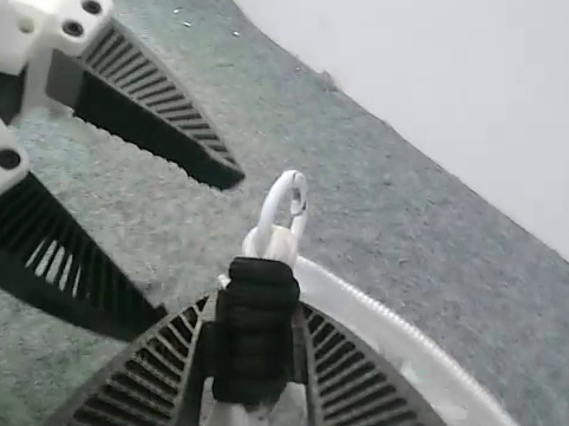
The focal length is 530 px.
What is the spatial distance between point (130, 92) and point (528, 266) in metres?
0.49

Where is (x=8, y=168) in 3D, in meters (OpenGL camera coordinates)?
(-0.071, 0.012, -0.138)

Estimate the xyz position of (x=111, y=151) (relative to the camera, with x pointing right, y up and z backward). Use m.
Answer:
(-0.152, 0.054, -0.471)

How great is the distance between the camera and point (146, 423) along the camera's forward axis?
0.09m

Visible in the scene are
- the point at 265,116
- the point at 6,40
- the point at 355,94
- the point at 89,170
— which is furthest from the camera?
the point at 355,94

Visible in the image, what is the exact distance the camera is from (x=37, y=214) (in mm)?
143

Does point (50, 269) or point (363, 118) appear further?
point (363, 118)

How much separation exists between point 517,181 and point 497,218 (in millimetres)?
47

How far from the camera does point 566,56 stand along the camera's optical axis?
510 millimetres

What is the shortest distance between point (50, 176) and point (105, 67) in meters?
0.30

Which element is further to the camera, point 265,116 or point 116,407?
point 265,116

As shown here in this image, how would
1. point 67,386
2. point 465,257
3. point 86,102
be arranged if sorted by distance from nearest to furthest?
point 86,102 < point 67,386 < point 465,257

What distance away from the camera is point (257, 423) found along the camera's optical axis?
122 millimetres

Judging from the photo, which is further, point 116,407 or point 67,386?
point 67,386

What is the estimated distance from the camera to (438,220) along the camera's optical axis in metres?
0.56

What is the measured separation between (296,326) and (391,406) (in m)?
0.03

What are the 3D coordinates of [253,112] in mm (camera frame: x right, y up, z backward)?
(-36, 115, -606)

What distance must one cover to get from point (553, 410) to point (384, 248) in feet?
0.60

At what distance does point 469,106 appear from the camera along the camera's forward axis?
596 mm

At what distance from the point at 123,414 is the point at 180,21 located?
27.97 inches

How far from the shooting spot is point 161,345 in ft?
0.35

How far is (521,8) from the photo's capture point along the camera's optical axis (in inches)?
20.64

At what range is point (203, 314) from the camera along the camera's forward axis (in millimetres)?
121
